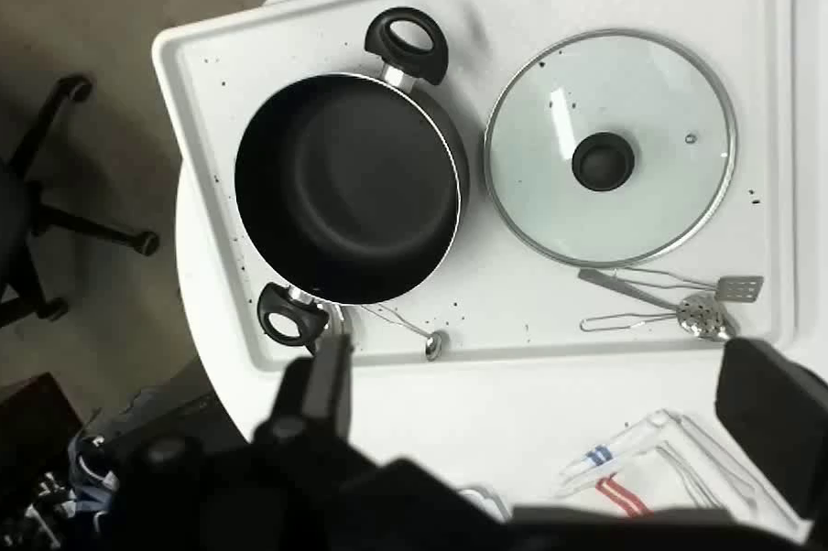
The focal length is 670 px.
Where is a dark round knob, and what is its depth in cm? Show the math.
Location: (602, 157)
Edges: (571, 162), (634, 162)
Apparent size = 634 - 571 = 63 px
True size ≈ 5.8 cm
Depth = focal length * true size / apparent size = 670 * 5.8 / 63 = 61.7 cm
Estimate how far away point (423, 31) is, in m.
0.633
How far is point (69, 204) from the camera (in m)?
1.818
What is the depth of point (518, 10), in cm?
66.7
